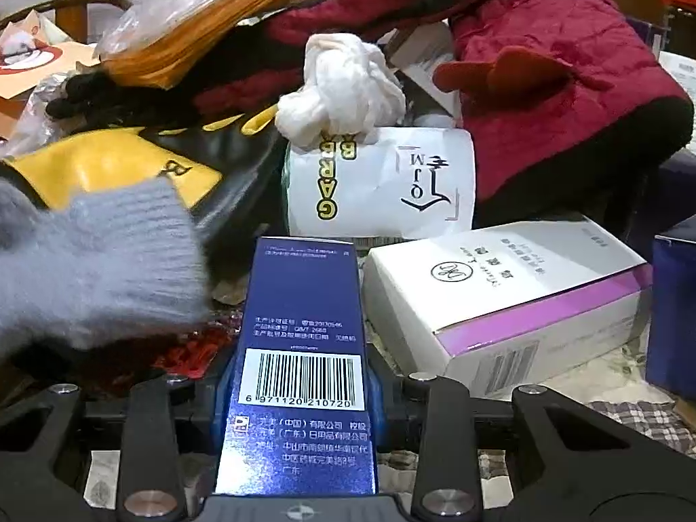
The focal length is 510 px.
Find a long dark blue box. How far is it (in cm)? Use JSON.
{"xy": [298, 426], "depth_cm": 10.1}
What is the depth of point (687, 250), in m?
0.145
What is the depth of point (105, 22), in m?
1.438
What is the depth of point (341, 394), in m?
0.108
